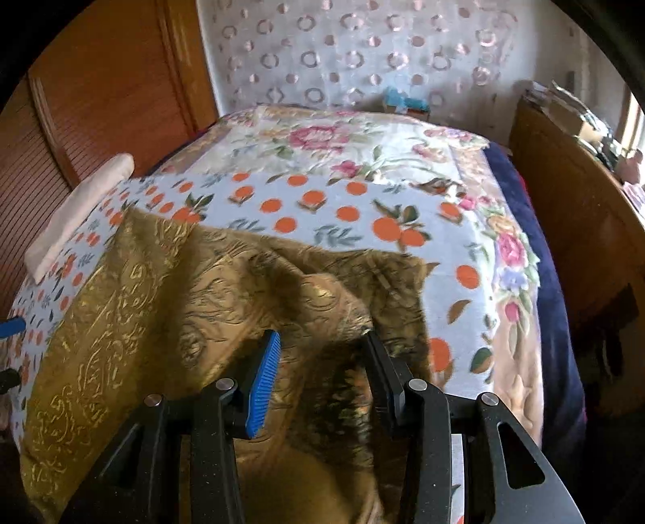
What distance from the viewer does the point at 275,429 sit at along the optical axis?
4.16 inches

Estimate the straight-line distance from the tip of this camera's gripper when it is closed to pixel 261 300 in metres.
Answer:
0.040

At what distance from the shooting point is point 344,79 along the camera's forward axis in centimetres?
135.6

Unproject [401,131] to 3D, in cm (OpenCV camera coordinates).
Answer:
(33.4, -60.1, 88.8)

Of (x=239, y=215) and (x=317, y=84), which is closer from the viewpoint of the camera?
(x=239, y=215)

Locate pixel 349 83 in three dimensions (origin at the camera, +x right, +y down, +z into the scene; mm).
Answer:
(195, -1344, 1372)

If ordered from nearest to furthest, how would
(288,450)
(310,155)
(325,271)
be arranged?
1. (288,450)
2. (325,271)
3. (310,155)

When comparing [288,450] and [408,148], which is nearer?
[288,450]

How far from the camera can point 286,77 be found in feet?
4.637

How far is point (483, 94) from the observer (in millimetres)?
1086

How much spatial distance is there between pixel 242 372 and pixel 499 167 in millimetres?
1076

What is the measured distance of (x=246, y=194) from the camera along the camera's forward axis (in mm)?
225

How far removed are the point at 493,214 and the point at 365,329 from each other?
67.6cm

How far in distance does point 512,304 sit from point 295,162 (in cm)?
73.0

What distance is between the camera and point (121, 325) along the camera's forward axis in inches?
5.45

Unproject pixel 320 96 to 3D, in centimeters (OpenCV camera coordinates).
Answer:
(-0.8, -131.1, 150.3)

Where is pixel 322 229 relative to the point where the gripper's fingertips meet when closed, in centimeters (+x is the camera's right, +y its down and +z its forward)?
(-0.1, -7.1, 5.9)

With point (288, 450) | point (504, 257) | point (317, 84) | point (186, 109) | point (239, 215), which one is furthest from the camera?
point (317, 84)

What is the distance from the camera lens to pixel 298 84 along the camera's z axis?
144.4cm

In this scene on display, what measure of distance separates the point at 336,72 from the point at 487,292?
6.044ft

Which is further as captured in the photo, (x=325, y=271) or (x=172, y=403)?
(x=325, y=271)

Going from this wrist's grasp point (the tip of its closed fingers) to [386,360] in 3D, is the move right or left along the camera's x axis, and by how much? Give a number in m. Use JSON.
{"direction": "right", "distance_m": 0.024}

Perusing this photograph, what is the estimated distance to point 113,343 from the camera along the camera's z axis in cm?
12.9

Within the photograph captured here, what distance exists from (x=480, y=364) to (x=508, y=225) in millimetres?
631

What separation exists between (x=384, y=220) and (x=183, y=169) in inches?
32.85

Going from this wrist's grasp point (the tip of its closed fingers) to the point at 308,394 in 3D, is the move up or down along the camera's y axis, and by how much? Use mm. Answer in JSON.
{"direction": "down", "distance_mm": 23}

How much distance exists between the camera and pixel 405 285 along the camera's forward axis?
138 millimetres
